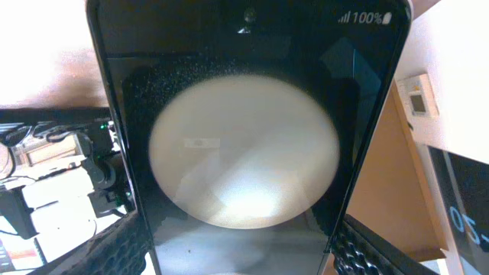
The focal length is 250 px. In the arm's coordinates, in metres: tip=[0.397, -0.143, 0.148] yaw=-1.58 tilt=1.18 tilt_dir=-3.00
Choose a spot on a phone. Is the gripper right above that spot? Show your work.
Phone: at (187, 52)
Spot straight below the gripper: (242, 225)
Offset right in the picture ≈ 0.007 m (as if seen from straight overhead; perspective puts the point's pixel left of the landing spot)
Offset up in the picture ≈ 0.033 m
Picture right, in the arm's axes = (cos(yaw), sin(yaw)) = (cos(-1.58), sin(-1.58)) = (-0.009, -1.000)
Picture up, in the arm's axes = (-sin(yaw), cos(yaw)) = (1.000, -0.009)
Move = offset right · picture right + offset up · picture up = 0.007 · (-0.009, -1.000) + 0.033 · (1.000, -0.009) = (0.033, -0.007) m
Target = tip + move = (0.397, -0.143) + (0.033, -0.007) = (0.430, -0.150) m
Length of the move = √(0.033² + (-0.007)²) = 0.034 m
Lined up (within 0.02 m)? 0.034 ≥ 0.02, so no
